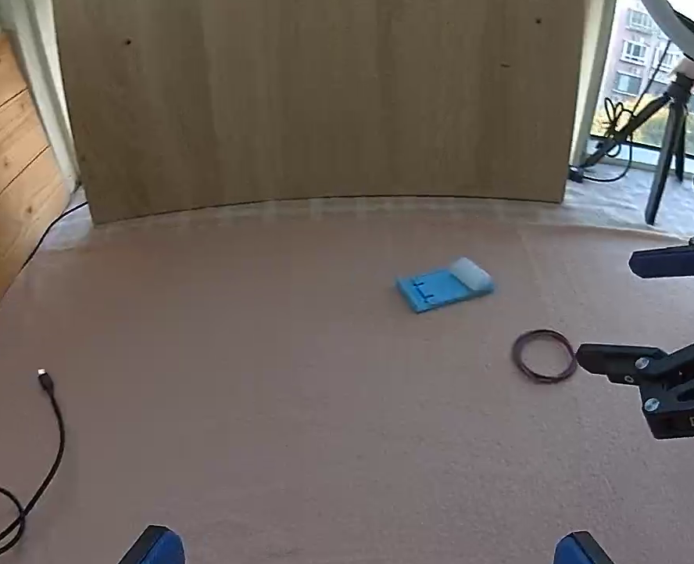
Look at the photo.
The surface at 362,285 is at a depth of 16.1 inches.
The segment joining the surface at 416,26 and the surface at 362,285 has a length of 10.6 inches.
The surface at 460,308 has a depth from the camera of 15.0 inches.
